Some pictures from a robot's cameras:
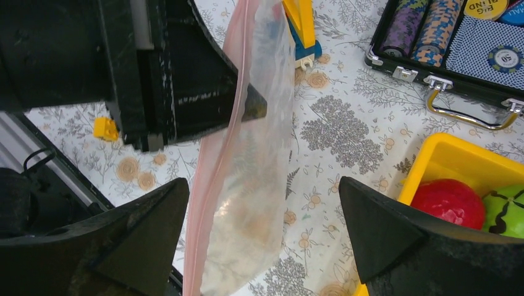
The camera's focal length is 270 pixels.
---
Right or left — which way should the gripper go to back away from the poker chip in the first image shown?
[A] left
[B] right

[A] left

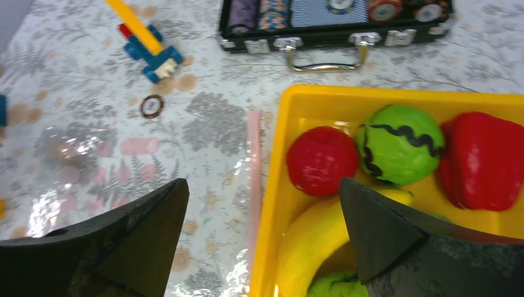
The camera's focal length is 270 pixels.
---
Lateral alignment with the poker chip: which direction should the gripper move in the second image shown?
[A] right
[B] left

[B] left

